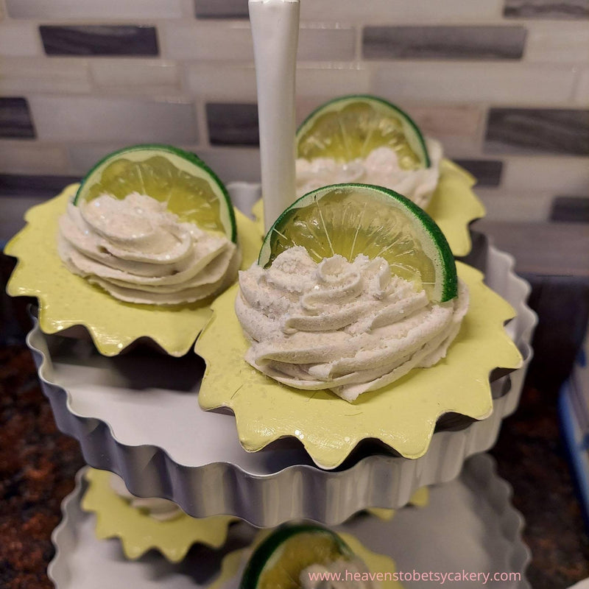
Straight-line distance, the key lime tart at (353, 330) to the point at (579, 505): 0.152m.
The camera sees the point at (340, 319) at a depth of 0.234m.
Checking the whipped cream swirl at (341, 322) against the point at (123, 101), the farther from the camera turns out to be the point at (123, 101).
Out of the tart on lower tier at (148, 520) and the yellow icing with wavy edge at (372, 408), closest to the camera is the yellow icing with wavy edge.
From the camera, the point at (234, 146) is more distant than the lime slice at (367, 234) by 0.120m.
